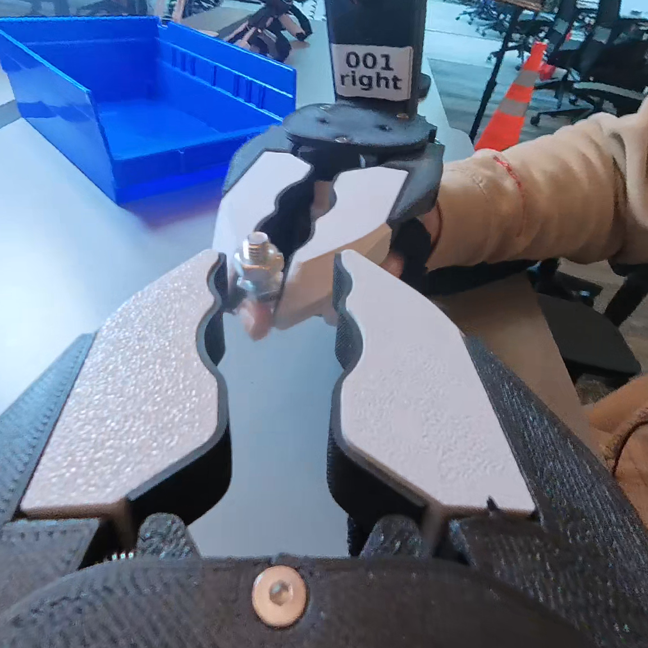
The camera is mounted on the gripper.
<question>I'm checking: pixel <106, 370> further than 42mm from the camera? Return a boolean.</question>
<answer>true</answer>
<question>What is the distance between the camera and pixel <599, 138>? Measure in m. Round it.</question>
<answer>Maybe 0.35m.</answer>
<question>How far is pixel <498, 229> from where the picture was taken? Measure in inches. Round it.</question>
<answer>I'd estimate 13in.</answer>
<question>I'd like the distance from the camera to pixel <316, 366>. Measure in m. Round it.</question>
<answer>It's about 0.29m away.</answer>
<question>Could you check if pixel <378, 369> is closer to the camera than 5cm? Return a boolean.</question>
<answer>false</answer>
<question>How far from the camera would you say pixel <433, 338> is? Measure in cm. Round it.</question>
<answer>Approximately 10cm.</answer>
